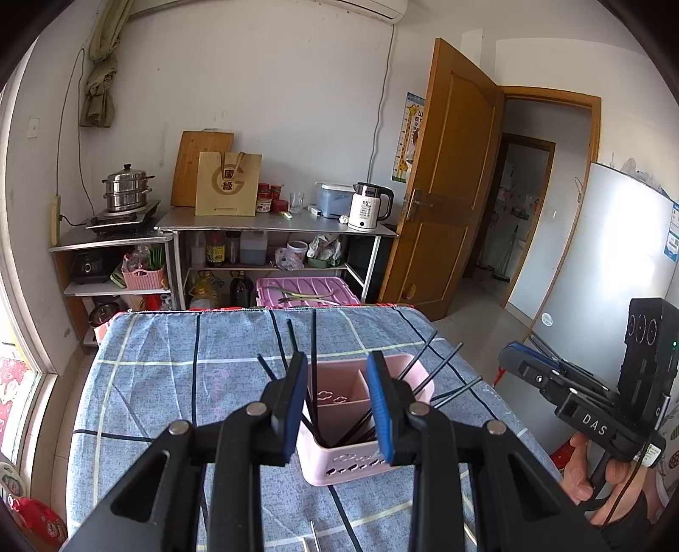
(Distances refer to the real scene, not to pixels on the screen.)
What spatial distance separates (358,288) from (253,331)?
1.10 meters

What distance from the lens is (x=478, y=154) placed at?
136.5 centimetres

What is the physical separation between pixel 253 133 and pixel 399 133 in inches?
38.49

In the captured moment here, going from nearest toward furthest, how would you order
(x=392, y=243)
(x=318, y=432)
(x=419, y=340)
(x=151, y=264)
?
(x=318, y=432), (x=419, y=340), (x=151, y=264), (x=392, y=243)

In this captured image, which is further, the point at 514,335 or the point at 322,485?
the point at 514,335

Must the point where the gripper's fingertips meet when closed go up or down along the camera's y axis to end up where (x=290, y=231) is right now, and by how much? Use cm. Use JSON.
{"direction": "up", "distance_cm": 30.8}

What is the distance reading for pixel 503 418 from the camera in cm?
38.4

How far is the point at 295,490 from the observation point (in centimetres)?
25.2

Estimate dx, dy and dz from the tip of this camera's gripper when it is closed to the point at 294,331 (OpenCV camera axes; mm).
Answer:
(-83, 46, 393)

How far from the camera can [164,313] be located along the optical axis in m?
0.48

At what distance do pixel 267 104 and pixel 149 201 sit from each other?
0.85 m

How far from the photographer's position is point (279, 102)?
1.19 metres

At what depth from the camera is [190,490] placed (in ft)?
0.15

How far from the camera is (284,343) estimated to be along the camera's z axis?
19.34 inches

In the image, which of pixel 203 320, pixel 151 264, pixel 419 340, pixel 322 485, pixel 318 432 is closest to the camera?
pixel 318 432

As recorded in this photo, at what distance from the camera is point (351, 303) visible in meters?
1.42

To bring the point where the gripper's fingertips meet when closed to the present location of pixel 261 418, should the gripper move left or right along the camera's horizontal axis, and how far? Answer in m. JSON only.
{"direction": "left", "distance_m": 0.024}

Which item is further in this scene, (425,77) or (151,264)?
(425,77)

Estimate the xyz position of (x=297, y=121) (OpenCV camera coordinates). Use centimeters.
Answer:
(-22.4, -100.1, 128.6)

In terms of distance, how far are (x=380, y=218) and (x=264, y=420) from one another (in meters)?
1.33

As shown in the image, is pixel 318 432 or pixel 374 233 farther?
pixel 374 233

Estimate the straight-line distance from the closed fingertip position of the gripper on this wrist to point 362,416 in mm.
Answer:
181

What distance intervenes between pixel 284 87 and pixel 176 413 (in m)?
1.60

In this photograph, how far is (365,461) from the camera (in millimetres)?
261

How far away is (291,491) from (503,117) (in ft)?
7.35

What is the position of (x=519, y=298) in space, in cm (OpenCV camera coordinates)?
(209.4, 7.3, 245.0)

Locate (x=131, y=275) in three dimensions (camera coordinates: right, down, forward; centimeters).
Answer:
(-93.6, -7.6, 92.4)
